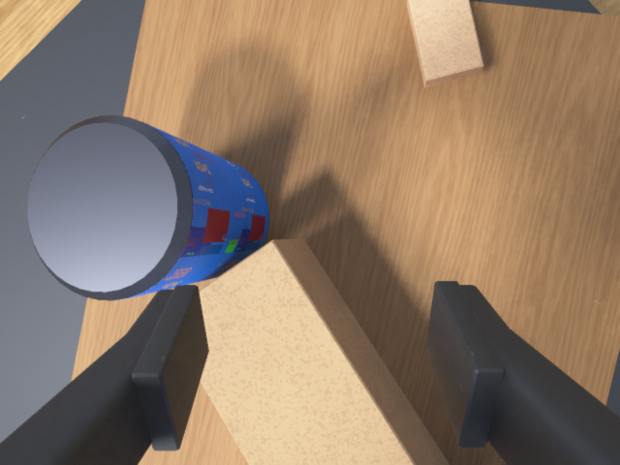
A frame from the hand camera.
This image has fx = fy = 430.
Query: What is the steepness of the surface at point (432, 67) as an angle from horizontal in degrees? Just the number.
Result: 0
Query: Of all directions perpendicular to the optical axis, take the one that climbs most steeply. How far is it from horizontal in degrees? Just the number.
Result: 11
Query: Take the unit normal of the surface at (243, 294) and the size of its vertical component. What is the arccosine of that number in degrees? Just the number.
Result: 0
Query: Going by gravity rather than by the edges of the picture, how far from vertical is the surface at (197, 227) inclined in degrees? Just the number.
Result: 0
